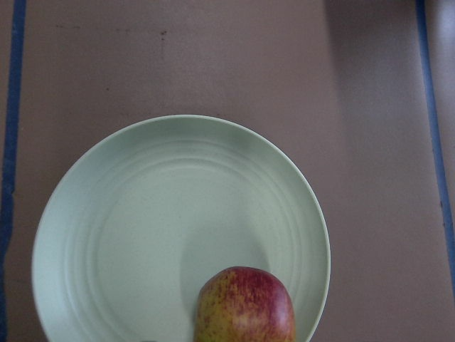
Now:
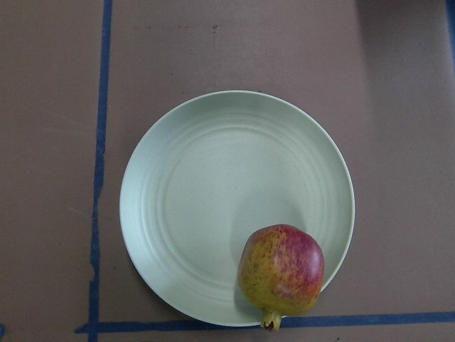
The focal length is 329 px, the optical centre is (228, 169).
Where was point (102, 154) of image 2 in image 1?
[11, 193]
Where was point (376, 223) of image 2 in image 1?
[350, 270]
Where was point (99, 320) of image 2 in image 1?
out of view
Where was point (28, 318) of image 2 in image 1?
out of view
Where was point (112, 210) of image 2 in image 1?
[24, 268]
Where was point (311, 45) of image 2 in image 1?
[277, 62]
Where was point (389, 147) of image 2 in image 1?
[363, 182]
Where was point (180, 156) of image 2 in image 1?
[117, 196]
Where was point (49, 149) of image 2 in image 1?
out of view
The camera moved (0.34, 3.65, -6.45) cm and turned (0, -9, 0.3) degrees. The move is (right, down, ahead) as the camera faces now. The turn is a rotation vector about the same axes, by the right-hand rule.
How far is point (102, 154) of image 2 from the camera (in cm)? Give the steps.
In image 1: (11, 193)
Lens distortion: small
Without the rotation = (11, 193) rotated by (0, 9, -0.3) degrees = (79, 192)
Shift in y = 192 - 154 = 38 px
Pixels from centre = 192 - 169 = 23 px
Depth = (focal length × move down - pixels from centre × move ahead) / shift = (329 × 3.65 - 23 × (-6.45)) / 38 = (1200.85 - (-148.35)) / 38 = 1349.2 / 38 = 35.5 cm
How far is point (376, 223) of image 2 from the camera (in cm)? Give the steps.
In image 1: (350, 270)
Lens distortion: small
Without the rotation = (350, 270) rotated by (0, 9, -0.3) degrees = (414, 277)
Shift in y = 277 - 223 = 54 px
Pixels from centre = 277 - 169 = 108 px
Depth = (focal length × move down - pixels from centre × move ahead) / shift = (329 × 3.65 - 108 × (-6.45)) / 54 = (1200.85 - (-696.6)) / 54 = 1897.45 / 54 = 35.1 cm
